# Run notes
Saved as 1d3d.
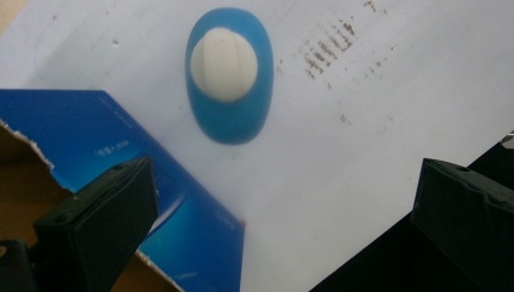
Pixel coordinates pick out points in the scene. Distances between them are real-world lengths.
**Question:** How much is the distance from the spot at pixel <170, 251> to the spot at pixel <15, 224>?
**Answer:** about 14.3 cm

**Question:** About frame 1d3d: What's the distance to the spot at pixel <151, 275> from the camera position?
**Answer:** about 30.4 cm

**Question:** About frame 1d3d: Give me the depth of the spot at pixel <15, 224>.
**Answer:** about 22.5 cm

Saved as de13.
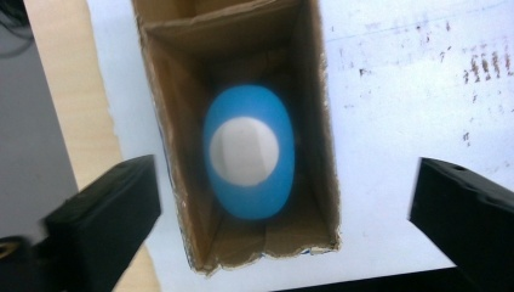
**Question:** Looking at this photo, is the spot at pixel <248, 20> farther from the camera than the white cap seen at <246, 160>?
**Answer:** yes

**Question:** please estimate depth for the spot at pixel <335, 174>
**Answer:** about 15.1 cm

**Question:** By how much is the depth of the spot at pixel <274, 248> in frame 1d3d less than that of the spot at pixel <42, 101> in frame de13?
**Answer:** 65.3 cm

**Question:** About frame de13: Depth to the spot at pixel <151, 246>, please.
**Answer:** about 35.1 cm

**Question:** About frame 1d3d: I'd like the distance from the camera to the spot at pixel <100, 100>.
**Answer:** about 28.8 cm

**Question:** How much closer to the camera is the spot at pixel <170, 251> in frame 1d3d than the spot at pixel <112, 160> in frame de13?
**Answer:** 14.6 cm

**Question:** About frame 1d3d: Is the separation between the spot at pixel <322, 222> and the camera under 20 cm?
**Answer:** no

